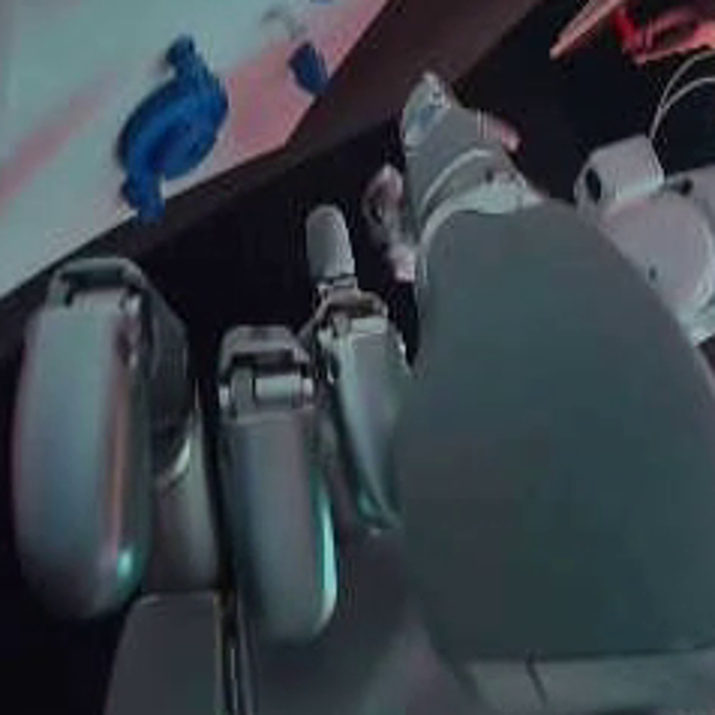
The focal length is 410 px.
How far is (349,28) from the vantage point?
0.786 feet

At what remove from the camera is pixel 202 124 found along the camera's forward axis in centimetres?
18.4

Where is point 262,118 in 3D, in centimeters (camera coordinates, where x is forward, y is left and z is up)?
(27.4, 7.4, 13.7)

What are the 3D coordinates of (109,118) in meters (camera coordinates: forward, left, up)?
(0.153, 0.115, 0.079)

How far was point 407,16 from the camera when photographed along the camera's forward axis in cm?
28.0

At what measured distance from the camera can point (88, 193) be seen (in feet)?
0.613

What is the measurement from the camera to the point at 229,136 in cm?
25.9

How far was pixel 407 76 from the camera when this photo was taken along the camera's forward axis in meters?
0.433

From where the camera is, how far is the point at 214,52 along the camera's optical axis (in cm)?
16.9

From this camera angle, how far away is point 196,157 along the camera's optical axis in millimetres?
203

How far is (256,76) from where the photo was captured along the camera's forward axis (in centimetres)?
21.6
